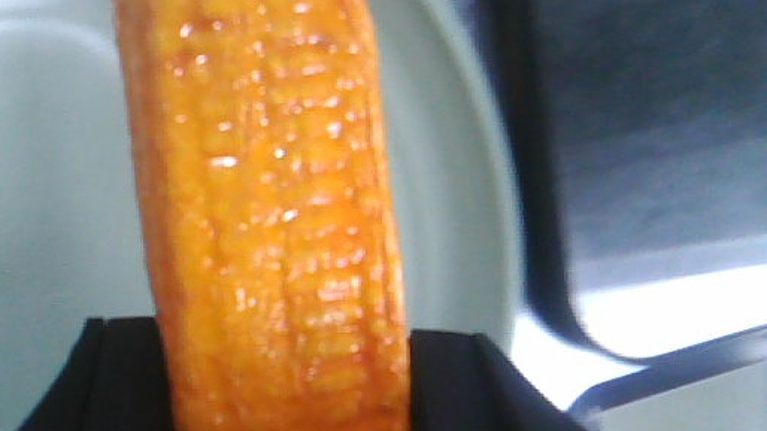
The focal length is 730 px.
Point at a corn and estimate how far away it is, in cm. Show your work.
Location: (248, 43)
Opposite edges: (147, 248), (393, 217)
Apparent size = sqrt((393 - 147)^2 + (248 - 217)^2) = 248 px
True size: about 3.1 cm
Depth = focal length * true size / apparent size = 730 * 3.1 / 248 = 9.1 cm
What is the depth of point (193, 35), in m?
0.087
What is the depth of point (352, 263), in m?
0.090
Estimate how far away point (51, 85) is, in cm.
16.7
